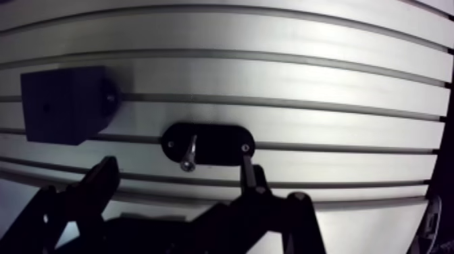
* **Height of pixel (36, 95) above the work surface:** 7.0 cm
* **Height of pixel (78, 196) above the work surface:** 17.7 cm
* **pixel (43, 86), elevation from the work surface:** 7.0 cm
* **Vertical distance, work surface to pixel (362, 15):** 0.0 cm
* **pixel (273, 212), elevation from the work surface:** 17.3 cm
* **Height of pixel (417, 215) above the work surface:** 1.5 cm
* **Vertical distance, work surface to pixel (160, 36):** 0.0 cm
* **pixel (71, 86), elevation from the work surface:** 7.0 cm
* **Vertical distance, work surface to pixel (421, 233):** 1.6 cm
